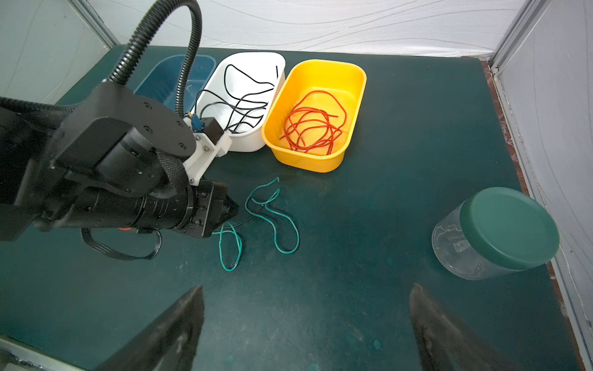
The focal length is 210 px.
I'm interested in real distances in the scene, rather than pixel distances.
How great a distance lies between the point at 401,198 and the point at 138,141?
1.172 ft

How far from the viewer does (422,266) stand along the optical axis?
12.10 inches

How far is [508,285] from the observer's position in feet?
0.932

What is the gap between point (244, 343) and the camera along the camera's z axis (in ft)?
0.928

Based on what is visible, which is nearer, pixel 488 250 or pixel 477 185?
pixel 488 250

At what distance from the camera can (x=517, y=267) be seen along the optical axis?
0.681 ft

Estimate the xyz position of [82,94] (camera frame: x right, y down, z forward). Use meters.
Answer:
(-0.648, -0.227, 0.599)

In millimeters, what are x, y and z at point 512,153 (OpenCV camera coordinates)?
(375, -44, 381)

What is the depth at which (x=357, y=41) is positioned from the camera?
0.578 metres

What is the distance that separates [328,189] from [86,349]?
42.0cm

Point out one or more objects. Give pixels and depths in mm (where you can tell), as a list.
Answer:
- green lid [501, 231]: 215 mm
- teal cable [274, 224]

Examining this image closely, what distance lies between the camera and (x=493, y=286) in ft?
0.938

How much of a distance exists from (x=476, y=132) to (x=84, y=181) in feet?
1.842

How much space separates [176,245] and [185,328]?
333 mm

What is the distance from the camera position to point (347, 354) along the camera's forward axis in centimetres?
26.7

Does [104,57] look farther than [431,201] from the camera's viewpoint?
Yes

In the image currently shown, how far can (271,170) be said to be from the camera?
414mm

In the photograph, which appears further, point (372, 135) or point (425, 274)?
point (372, 135)
